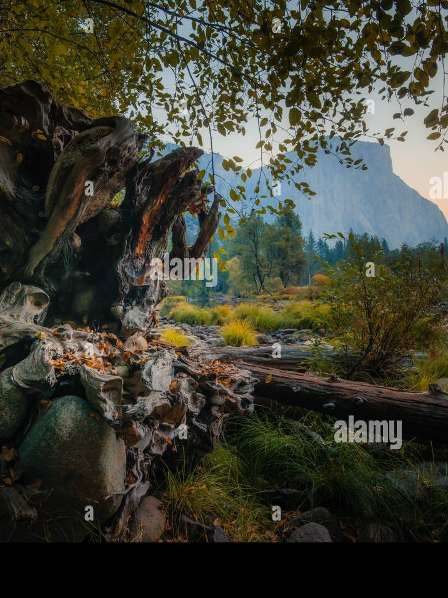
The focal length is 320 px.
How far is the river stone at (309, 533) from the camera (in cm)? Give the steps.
Edge pixels: (286, 539), (332, 539)
True span ≈ 39.2 cm
Span in the image = 332 − 286 = 46 px
Distance = focal length × true span / span in the image = 320 × 39.2 / 46 = 272.7 cm
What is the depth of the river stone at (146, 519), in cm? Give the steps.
Edge pixels: (149, 495), (149, 542)
True span ≈ 37.4 cm
Span in the image = 542 − 495 = 47 px
Distance = focal length × true span / span in the image = 320 × 37.4 / 47 = 254.6 cm
